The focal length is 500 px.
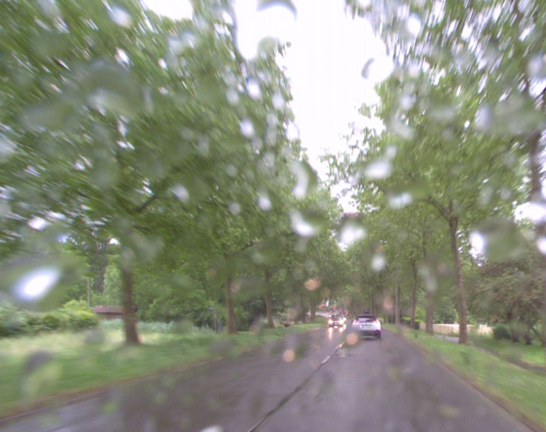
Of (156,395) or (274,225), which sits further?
(274,225)

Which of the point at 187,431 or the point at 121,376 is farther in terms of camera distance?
the point at 121,376

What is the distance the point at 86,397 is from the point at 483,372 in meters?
8.41

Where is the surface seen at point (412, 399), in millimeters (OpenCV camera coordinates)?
(2471, 3177, 8268)

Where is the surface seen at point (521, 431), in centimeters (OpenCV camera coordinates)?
(326, 275, 577)

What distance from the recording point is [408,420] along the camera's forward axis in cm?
657

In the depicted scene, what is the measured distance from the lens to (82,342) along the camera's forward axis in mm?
35366

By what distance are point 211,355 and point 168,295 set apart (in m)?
42.3

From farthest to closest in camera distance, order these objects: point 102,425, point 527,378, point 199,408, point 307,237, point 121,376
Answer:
point 307,237
point 121,376
point 527,378
point 199,408
point 102,425

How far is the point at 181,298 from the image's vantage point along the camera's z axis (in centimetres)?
5913

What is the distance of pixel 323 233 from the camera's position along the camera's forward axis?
1378 inches

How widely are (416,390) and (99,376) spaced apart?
6.95 m

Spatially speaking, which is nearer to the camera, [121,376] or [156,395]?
[156,395]

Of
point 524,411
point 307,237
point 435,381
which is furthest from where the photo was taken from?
point 307,237

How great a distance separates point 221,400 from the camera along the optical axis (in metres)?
8.96

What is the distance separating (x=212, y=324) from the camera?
60.3 m

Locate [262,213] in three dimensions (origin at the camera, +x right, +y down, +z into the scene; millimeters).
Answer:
(-228, -33, 21361)

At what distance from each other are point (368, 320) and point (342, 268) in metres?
39.5

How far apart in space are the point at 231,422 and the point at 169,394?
11.1 ft

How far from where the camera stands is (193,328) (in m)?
53.3

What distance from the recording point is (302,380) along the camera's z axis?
11.3 metres

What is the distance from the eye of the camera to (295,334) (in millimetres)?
35776

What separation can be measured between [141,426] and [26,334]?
1379 inches
